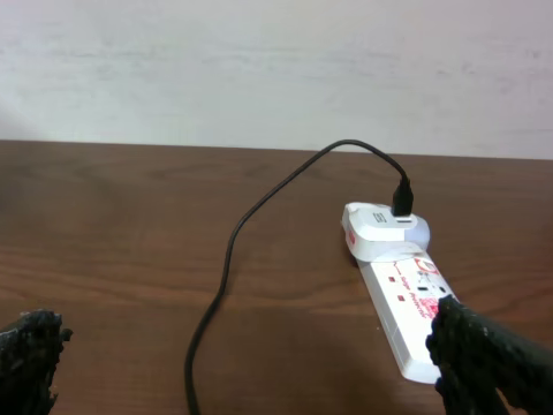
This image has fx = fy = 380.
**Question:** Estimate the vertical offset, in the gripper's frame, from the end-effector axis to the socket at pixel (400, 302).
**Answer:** The up/down move of the end effector in its own frame that lines it up with the socket at pixel (400, 302) is 4.7 in down.

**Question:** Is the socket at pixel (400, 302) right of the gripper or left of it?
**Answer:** For alignment with the socket at pixel (400, 302), the direction of travel is right.

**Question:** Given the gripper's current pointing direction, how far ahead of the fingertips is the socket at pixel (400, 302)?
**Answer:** Counting only the direction the gripper points, the socket at pixel (400, 302) is ahead of the jaw tips by 6.5 in.

